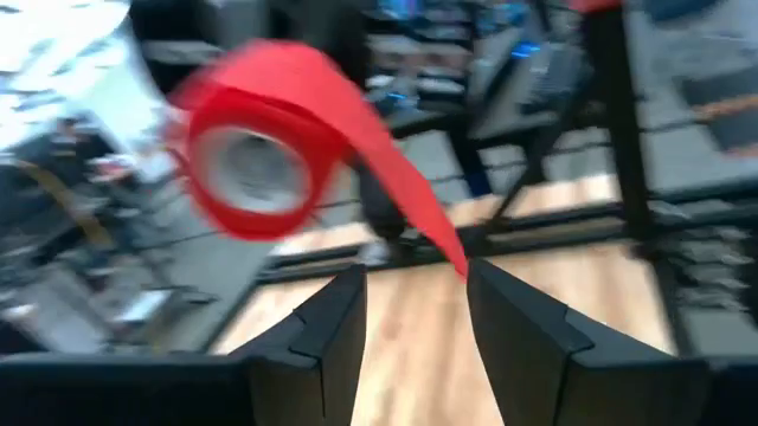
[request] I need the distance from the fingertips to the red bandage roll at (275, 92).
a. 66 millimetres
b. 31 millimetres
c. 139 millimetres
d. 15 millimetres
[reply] a
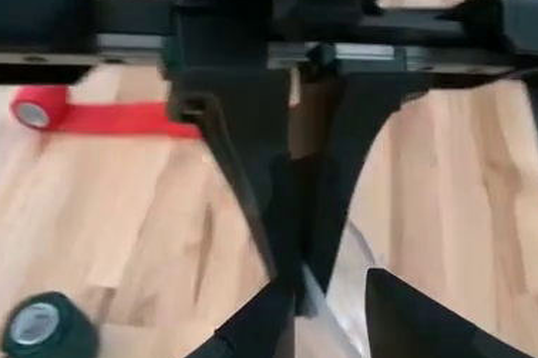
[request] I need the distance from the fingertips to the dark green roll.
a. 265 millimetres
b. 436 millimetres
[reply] a
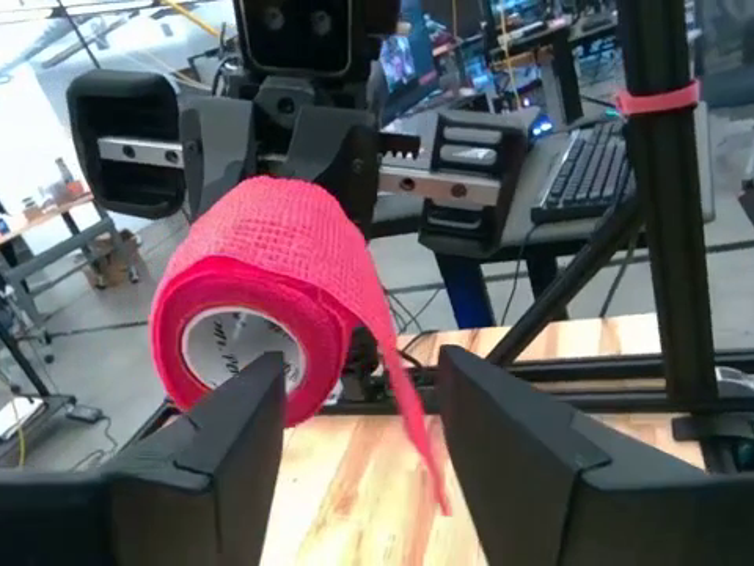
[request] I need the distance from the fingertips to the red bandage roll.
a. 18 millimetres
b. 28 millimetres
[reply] b
